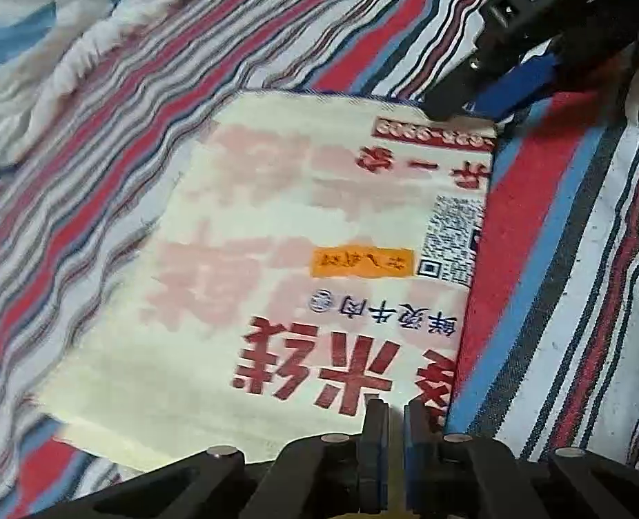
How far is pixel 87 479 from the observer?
0.21 meters

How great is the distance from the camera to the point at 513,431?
163 mm

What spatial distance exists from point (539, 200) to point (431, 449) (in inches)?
5.93

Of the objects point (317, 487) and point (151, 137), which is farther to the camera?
point (151, 137)

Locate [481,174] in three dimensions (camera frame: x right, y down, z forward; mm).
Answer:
(74, -40, 230)

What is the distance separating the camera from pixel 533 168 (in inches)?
8.88

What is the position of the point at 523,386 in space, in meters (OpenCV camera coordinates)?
(0.072, 0.045, 0.170)

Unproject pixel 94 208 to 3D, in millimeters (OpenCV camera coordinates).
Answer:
(-181, -42, 385)

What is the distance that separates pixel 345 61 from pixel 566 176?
195 mm

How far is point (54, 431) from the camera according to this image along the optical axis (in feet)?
0.81

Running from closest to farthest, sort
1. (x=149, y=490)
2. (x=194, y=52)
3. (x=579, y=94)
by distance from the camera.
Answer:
(x=149, y=490) → (x=579, y=94) → (x=194, y=52)

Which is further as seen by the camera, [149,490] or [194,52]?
[194,52]

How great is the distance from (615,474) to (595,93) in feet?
0.77

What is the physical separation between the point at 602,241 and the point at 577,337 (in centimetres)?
4.7

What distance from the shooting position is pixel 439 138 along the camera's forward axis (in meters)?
0.25

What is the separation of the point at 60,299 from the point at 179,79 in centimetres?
25.5

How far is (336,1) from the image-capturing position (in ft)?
1.44

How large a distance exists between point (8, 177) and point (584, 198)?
641 mm

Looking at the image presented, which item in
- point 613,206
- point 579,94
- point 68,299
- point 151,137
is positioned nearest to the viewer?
point 613,206

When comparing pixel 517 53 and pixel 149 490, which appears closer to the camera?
pixel 149 490

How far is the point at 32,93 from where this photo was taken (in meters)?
0.61

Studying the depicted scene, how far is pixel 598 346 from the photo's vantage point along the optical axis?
0.17m

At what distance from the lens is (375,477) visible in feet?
0.32
